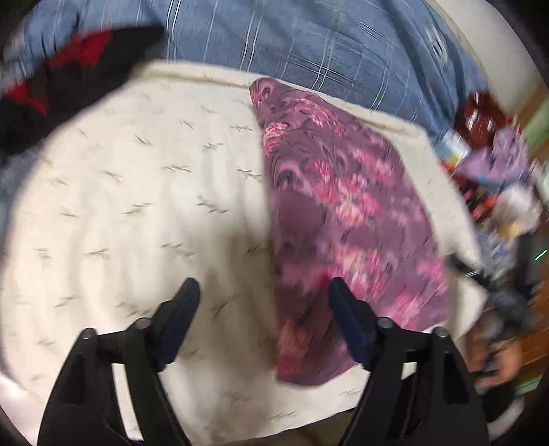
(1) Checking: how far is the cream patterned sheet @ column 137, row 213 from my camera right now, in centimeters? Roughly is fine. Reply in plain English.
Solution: The depth of the cream patterned sheet @ column 137, row 213 is 14 cm.
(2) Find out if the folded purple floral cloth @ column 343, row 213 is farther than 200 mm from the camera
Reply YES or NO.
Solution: NO
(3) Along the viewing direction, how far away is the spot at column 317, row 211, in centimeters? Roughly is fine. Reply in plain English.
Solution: The spot at column 317, row 211 is at a depth of 14 cm.
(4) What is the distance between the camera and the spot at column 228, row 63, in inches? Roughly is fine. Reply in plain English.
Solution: In camera coordinates, the spot at column 228, row 63 has a depth of 11 in.
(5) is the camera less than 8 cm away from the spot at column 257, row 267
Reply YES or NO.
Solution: NO
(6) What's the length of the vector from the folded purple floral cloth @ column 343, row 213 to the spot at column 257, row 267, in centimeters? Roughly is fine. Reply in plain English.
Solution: The segment joining the folded purple floral cloth @ column 343, row 213 and the spot at column 257, row 267 has a length of 8 cm.
